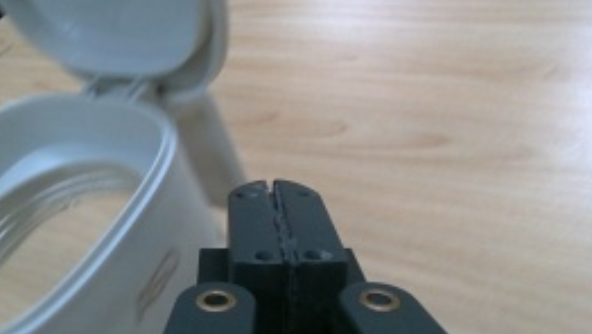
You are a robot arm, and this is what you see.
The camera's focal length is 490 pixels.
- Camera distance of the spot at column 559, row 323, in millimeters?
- around 170 mm
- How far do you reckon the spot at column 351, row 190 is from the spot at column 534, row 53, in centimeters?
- around 13.1 cm
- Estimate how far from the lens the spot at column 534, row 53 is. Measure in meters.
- around 0.278 m
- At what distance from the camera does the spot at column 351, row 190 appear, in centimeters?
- around 22.8 cm
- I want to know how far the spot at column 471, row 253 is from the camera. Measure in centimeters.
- around 19.5 cm
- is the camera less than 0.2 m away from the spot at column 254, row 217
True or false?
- true
